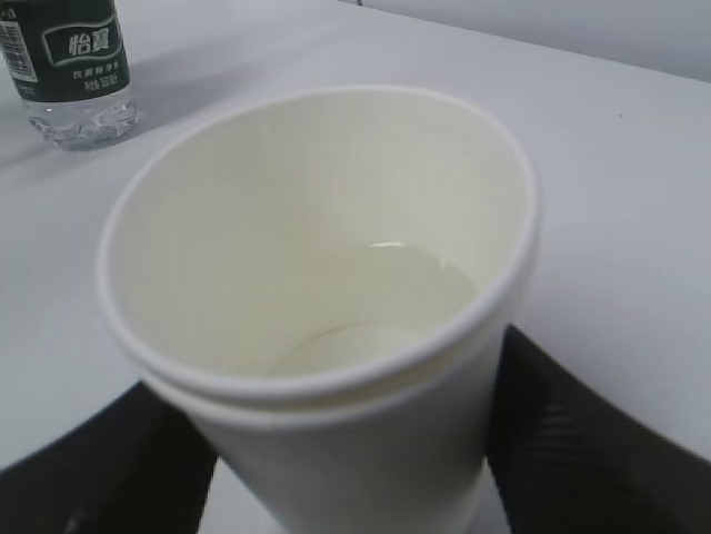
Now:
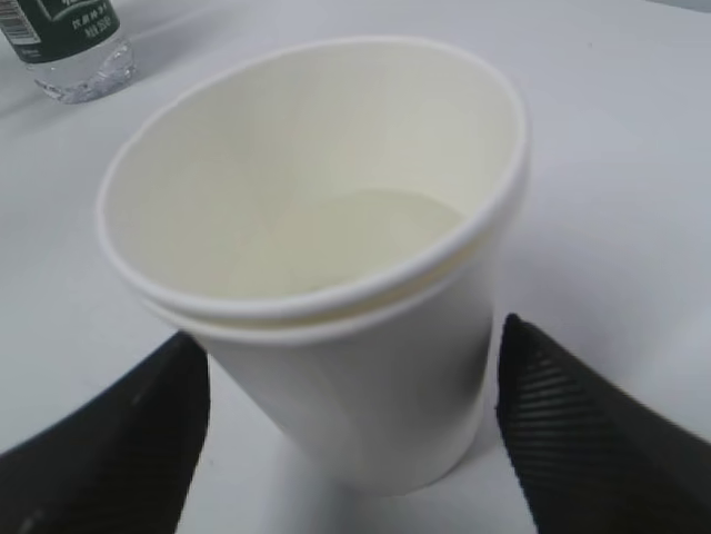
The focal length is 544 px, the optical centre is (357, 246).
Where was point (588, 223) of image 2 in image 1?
[637, 288]
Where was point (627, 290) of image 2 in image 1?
[688, 364]
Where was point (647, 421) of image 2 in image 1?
on the gripper
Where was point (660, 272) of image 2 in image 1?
out of view
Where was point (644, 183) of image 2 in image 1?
[694, 248]
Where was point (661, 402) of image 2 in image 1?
out of view
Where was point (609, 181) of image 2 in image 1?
[656, 245]
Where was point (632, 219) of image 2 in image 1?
[685, 286]
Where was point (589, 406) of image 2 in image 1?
on the gripper
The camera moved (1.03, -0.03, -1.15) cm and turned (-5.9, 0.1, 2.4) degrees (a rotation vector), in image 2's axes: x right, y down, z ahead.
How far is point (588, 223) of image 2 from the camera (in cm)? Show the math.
Match in image 1: (637, 288)
Lens distortion: small
Corrected for the turn = (637, 288) rotated by (5.9, -0.1, -2.4) degrees = (636, 220)
Disparity in x = 636 - 588 = 48 px
Pixels from centre = 636 - 357 = 279 px
Depth = (focal length * move right - pixels from centre * move ahead) / disparity = (544 * 1.03 - 279 * (-1.15)) / 48 = (560.32 - (-320.85)) / 48 = 881.17 / 48 = 18.4 cm
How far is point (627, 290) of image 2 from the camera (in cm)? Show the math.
Match in image 1: (688, 364)
Lens distortion: small
Corrected for the turn = (688, 364) rotated by (5.9, -0.1, -2.4) degrees = (685, 293)
Disparity in x = 685 - 627 = 58 px
Pixels from centre = 685 - 357 = 328 px
Depth = (focal length * move right - pixels from centre * move ahead) / disparity = (544 * 1.03 - 328 * (-1.15)) / 58 = (560.32 - (-377.2)) / 58 = 937.52 / 58 = 16.2 cm
